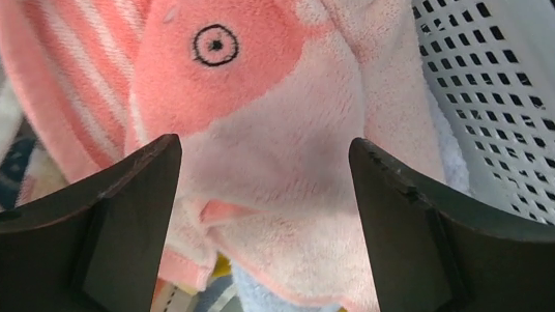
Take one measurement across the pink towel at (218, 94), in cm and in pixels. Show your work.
Actual span ≈ 19.5 cm
Edge pixels: (18, 94), (425, 94)
Span in the image = 425 − 18 = 407 px
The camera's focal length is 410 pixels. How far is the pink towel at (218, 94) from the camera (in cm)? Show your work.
Distance = focal length × actual span ÷ span in the image = 410 × 19.5 ÷ 407 = 19.6 cm
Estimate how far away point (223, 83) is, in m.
0.18
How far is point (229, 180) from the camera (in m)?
0.17
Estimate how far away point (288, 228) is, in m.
0.20
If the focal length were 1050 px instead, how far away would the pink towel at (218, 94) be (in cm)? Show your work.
Distance = focal length × actual span ÷ span in the image = 1050 × 19.5 ÷ 407 = 50.3 cm
